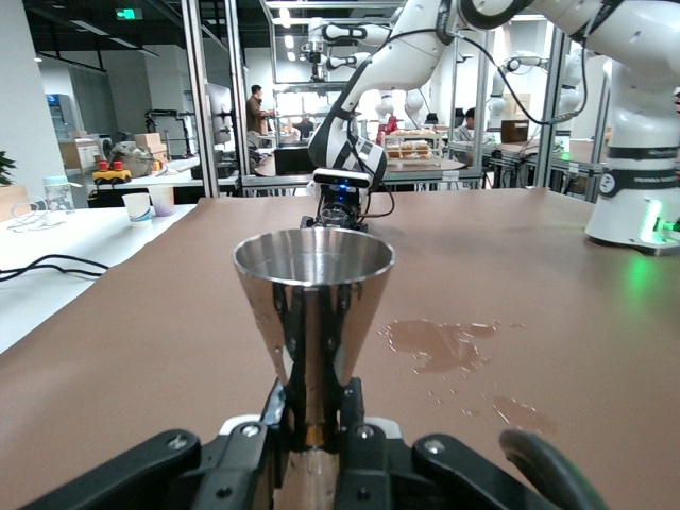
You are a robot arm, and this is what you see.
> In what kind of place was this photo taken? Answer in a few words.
An indoor robotics lab or workshop
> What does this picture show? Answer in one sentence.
A black gripper holds a shiny metal cup over a table with spilled liquid on it, with a white robot arm and a busy workspace beyond.
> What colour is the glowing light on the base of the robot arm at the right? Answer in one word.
Green
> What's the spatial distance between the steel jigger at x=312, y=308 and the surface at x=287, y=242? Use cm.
4.1 cm
